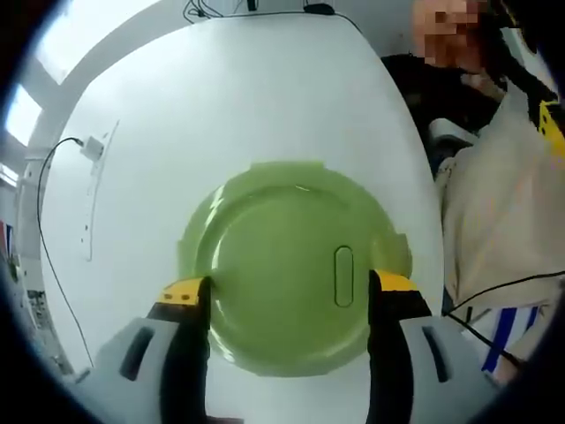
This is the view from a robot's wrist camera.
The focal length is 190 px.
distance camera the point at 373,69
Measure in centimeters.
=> 26.2 cm.
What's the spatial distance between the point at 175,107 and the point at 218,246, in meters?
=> 0.266 m.
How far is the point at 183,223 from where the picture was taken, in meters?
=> 0.196 m.
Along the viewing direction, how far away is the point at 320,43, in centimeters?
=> 28.2 cm.
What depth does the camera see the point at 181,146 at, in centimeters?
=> 22.1 cm.
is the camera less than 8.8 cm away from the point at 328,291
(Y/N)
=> N.
